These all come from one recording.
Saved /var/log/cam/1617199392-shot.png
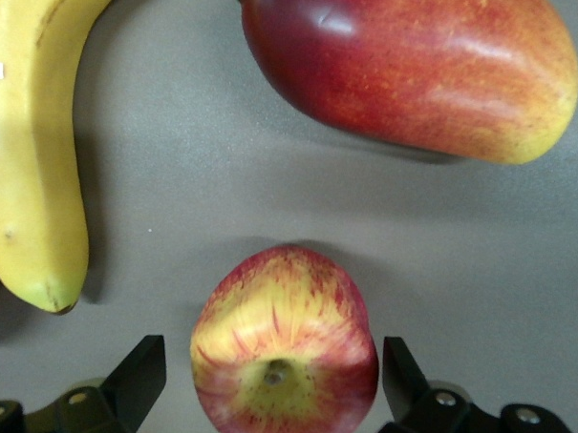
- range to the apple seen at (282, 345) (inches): 4.6
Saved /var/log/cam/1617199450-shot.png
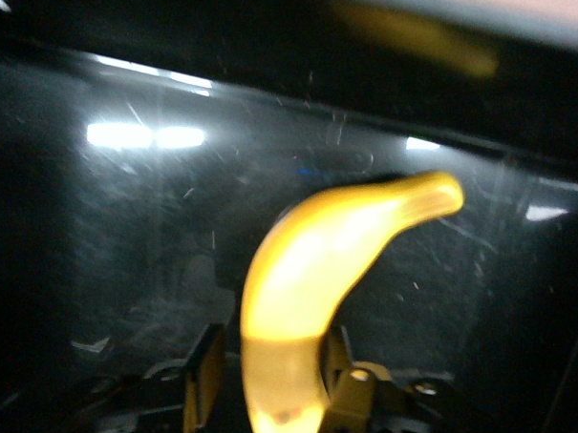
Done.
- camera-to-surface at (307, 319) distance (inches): 5.6
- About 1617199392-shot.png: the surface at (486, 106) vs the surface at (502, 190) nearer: surface at (486, 106)
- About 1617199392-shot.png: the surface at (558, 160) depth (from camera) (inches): 6.2
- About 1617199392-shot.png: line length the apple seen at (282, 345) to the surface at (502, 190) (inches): 4.7
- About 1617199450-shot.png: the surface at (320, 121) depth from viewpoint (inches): 6.3
